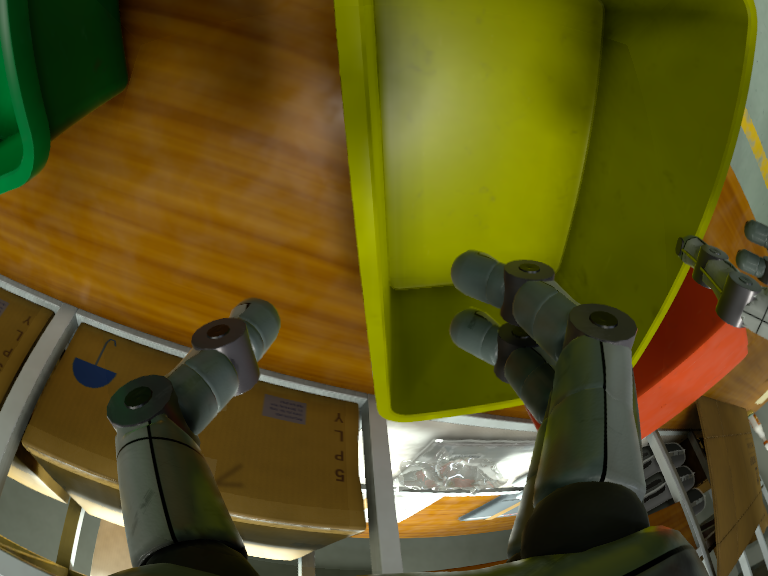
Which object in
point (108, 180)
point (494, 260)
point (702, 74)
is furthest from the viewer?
point (108, 180)

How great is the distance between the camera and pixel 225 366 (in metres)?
0.093

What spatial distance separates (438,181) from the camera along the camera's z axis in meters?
0.299

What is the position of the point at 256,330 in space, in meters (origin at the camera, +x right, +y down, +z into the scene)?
(-0.041, 0.014, 0.110)

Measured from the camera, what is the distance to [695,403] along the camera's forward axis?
78.4 centimetres

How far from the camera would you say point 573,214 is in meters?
0.327

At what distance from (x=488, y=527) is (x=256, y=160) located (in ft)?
5.560

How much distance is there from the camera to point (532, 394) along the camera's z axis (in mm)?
93

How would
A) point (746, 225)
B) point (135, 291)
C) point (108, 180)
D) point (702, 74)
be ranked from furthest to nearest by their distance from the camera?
1. point (135, 291)
2. point (108, 180)
3. point (746, 225)
4. point (702, 74)

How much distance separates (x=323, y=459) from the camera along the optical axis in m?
0.398

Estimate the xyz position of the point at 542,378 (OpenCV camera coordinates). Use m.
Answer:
(0.045, 0.026, 0.093)

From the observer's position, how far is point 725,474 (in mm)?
627

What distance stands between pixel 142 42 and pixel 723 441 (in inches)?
60.83

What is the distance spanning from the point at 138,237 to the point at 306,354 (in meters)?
0.240

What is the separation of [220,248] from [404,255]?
0.180 metres

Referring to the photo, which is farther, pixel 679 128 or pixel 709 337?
pixel 709 337

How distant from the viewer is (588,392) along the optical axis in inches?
2.09

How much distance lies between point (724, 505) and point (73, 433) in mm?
1402

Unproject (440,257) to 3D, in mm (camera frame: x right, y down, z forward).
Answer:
(56, -30, 351)

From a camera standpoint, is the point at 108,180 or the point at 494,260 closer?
the point at 494,260

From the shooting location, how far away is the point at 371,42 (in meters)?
0.156

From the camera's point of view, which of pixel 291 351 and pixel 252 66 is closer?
pixel 252 66

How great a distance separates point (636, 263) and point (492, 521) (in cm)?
143.1
